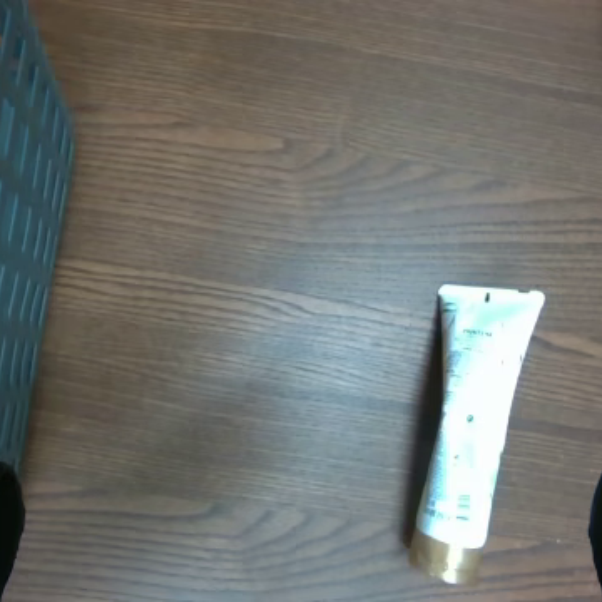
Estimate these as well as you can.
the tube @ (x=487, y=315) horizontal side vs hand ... right
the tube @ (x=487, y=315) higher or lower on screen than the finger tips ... higher
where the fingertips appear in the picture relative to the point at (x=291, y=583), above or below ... above
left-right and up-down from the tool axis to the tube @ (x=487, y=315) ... right by 13.9 cm and down by 11.2 cm
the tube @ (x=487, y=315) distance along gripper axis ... 28.5 cm
